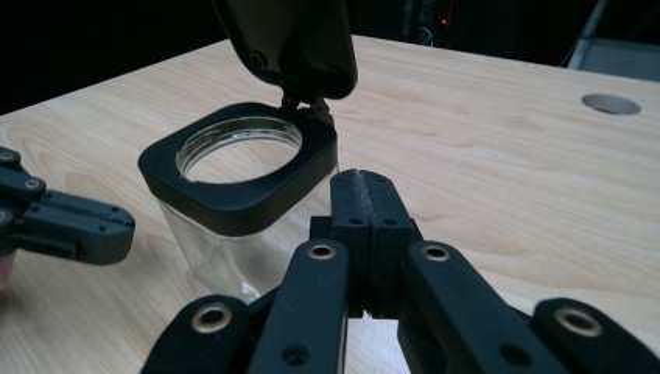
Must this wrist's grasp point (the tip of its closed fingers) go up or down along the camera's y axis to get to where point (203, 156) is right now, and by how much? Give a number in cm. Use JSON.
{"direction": "up", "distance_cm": 2.1}

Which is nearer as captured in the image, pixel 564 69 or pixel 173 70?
pixel 564 69

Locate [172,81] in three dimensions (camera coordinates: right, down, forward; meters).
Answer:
(-0.201, -0.134, 0.430)

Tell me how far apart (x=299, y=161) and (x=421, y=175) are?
0.146 m

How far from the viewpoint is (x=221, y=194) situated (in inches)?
4.96

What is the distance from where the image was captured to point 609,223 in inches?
8.52

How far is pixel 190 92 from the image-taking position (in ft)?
1.320

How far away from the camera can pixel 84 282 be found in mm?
196

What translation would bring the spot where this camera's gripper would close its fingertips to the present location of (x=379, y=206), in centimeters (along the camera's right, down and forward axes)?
(0.4, -0.1, -2.5)

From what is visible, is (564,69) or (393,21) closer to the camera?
(564,69)

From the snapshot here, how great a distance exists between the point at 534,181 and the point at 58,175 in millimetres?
382

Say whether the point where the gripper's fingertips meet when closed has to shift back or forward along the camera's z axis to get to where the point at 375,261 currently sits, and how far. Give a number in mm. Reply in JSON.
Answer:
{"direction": "back", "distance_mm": 33}

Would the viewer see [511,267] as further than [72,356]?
Yes

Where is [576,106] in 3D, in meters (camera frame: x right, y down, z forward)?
(0.248, -0.080, 0.337)

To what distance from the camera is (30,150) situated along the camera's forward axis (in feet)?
1.032

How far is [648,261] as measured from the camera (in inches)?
7.63

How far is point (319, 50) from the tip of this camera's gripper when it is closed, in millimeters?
73

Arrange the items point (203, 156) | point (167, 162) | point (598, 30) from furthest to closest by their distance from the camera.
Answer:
point (598, 30) > point (203, 156) > point (167, 162)

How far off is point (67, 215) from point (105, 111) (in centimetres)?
27.9

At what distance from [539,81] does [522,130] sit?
12.6 cm

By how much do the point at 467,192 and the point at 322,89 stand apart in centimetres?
14.1

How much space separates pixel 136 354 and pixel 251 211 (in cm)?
10.5

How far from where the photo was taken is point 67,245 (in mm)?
145

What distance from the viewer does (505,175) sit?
25.7 cm

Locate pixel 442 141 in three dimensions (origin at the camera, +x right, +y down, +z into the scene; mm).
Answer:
(99, -40, 297)

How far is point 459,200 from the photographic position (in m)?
0.237

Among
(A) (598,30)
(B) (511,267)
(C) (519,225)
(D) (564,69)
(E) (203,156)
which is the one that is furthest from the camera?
(A) (598,30)
